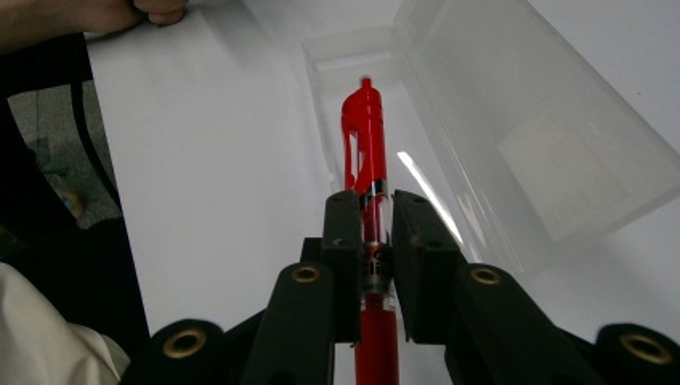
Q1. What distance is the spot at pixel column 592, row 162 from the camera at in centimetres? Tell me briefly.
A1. About 12.8 centimeters from the camera.

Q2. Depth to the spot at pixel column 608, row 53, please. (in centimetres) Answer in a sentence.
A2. The camera is 25.9 centimeters from the spot at pixel column 608, row 53.

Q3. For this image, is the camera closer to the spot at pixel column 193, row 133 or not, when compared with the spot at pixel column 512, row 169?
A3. no

